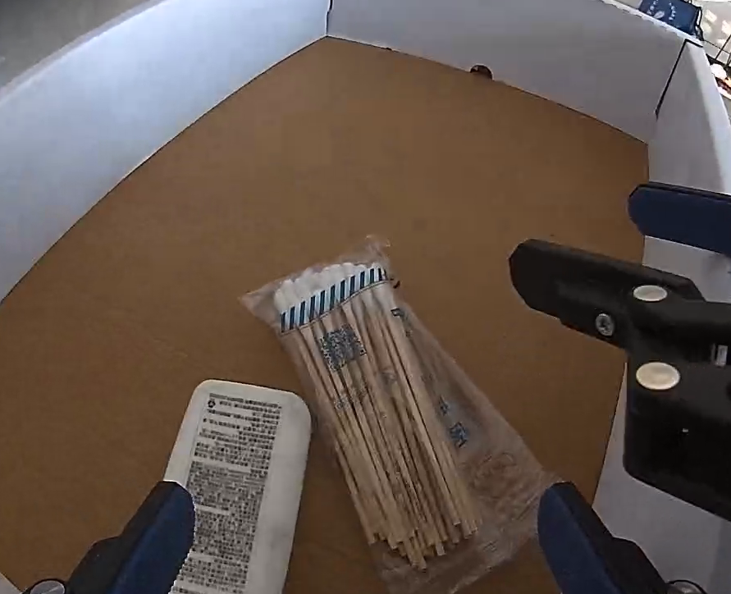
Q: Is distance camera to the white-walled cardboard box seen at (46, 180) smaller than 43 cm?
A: Yes
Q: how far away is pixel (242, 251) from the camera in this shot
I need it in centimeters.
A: 24.3 cm
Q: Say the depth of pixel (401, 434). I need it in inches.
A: 7.0 in
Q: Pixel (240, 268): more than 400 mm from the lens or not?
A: No
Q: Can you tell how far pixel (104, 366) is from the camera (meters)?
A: 0.198 m
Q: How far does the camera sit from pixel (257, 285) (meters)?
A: 0.230 m
